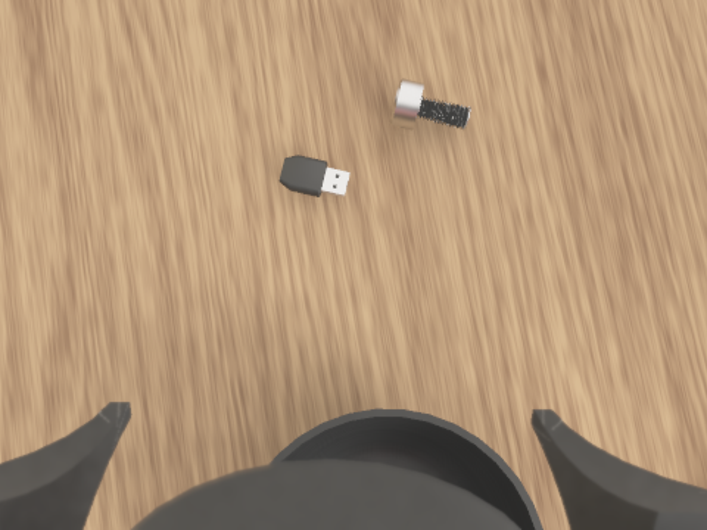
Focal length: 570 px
(1) Guess how far the USB stick at (312, 177) is from the lens. [millimeters] A rough figure will do. Say it as you would aloud.
Solution: Two hundred eighty millimetres
(2) Are the camera and the bolt at (416, 105) more than 400 millimetres apart?
Solution: Nope
(3) distance from camera to the point at (436, 18)? [millimeters] A rough figure will do. Say it as you would aloud.
Solution: Two hundred ninety-eight millimetres
(4) Estimate depth: the point at (342, 195). [millimeters] A rough figure will do. Say it as you would aloud.
Solution: Two hundred eighty-one millimetres
